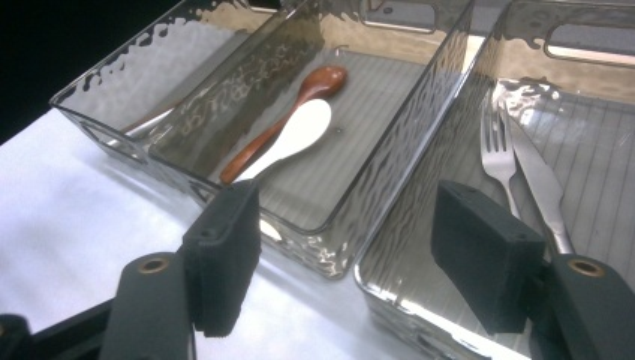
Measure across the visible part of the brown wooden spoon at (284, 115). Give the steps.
Physical size ≈ 16.2 cm
Edges: (224, 167), (341, 67)
Apparent size = √((341 − 224)² + (167 − 67)²) = 154 px
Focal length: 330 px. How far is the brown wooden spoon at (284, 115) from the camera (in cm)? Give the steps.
Depth = focal length × physical size ÷ apparent size = 330 × 16.2 ÷ 154 = 34.7 cm
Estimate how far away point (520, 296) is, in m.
0.070
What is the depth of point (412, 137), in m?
0.252
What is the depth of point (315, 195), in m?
0.275
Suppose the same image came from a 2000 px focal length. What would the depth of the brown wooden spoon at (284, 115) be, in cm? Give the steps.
Depth = focal length × physical size ÷ apparent size = 2000 × 16.2 ÷ 154 = 210.4 cm
